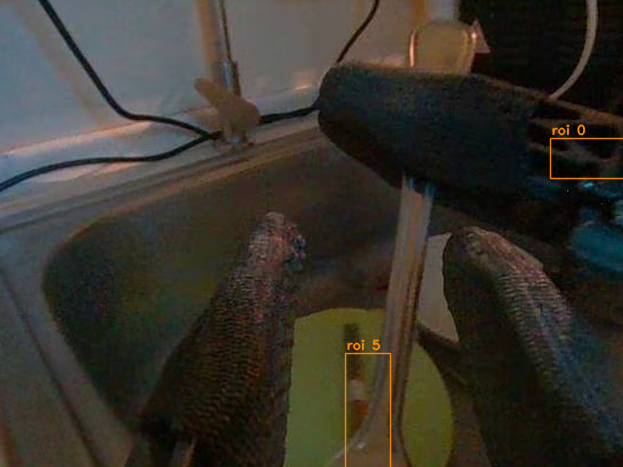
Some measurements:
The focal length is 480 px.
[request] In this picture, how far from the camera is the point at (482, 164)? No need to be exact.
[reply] About 0.09 m
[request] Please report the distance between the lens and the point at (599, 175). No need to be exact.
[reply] About 0.09 m
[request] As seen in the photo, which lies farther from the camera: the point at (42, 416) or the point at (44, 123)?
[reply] The point at (44, 123)
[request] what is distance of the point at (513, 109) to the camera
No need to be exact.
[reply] About 0.09 m
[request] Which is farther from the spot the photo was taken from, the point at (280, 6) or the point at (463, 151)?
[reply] The point at (280, 6)
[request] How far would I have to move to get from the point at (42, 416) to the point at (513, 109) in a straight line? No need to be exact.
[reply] About 0.22 m
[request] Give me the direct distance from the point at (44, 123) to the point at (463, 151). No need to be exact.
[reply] About 0.46 m
